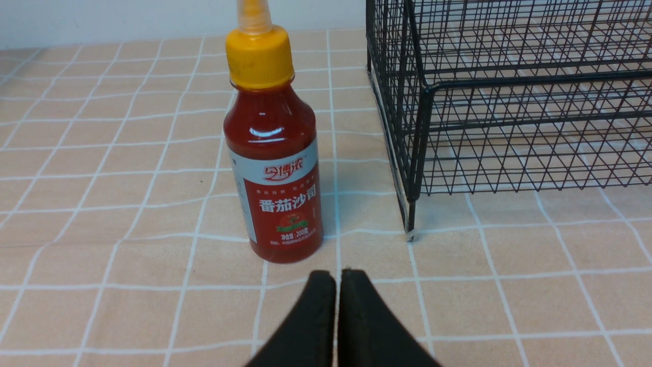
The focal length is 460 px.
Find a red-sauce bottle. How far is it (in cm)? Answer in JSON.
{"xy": [270, 128], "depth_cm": 23.5}
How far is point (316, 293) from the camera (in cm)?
9.9
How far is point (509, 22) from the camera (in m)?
0.57
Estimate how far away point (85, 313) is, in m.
0.28
